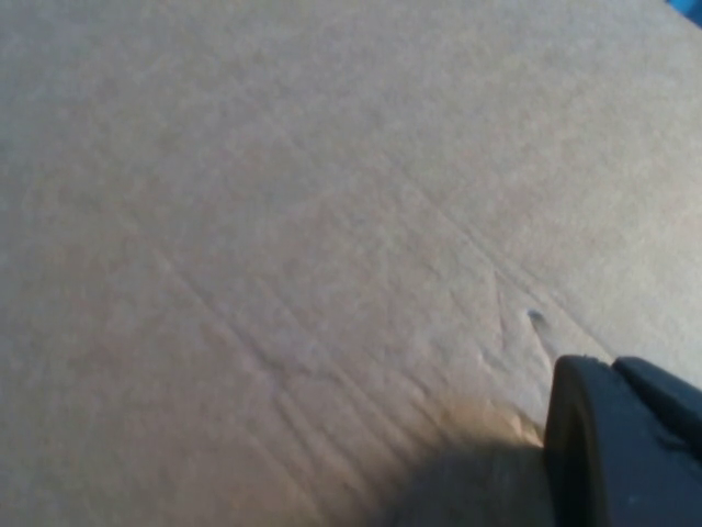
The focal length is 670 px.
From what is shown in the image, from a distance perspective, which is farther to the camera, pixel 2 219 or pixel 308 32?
pixel 308 32

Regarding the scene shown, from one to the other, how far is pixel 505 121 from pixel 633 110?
0.03 m

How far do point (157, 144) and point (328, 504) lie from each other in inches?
2.15

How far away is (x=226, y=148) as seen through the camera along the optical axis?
9.9 cm

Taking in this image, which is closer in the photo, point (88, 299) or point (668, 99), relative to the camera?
point (88, 299)

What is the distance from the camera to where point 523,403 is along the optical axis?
0.09m

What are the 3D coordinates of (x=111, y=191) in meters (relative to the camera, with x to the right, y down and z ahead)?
(-0.032, -0.010, 0.088)

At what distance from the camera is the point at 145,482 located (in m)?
0.07

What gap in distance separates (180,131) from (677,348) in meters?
0.08

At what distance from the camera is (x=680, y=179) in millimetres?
132

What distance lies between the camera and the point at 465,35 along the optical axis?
0.14 metres

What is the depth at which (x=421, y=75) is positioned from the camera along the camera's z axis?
0.12 m

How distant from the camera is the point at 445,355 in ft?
0.30

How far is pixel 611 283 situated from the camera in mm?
110

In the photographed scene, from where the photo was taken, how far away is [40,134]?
9.0 cm

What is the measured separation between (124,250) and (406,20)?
78mm

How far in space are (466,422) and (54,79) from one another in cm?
7.5

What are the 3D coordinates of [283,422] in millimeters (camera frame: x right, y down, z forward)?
(-8, 18, 78)

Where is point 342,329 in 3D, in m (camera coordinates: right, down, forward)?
(-0.001, 0.008, 0.088)

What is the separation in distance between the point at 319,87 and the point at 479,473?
67mm
